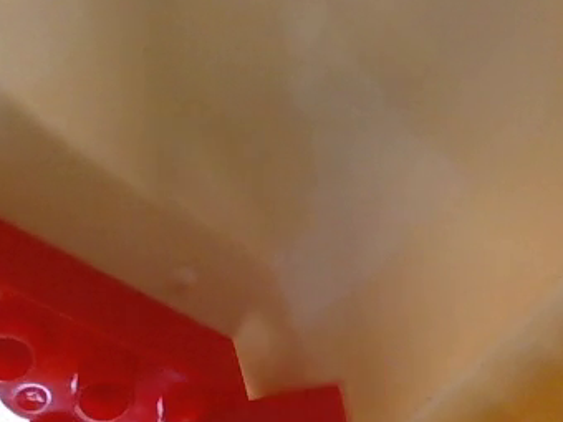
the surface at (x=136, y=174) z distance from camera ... 0.11 meters
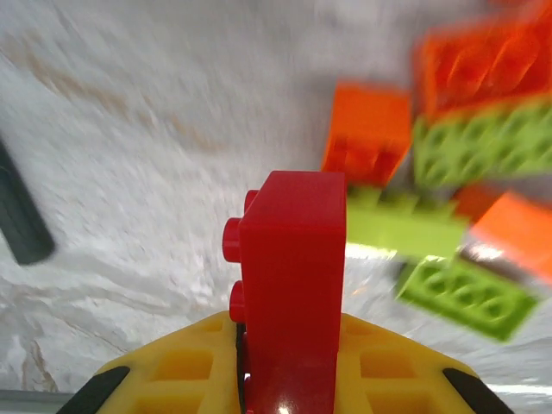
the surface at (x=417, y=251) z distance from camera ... 0.14 meters
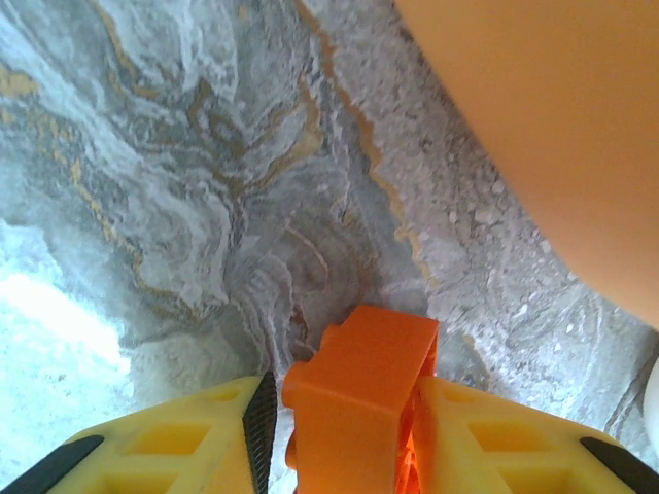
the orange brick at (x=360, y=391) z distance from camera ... 0.07 meters
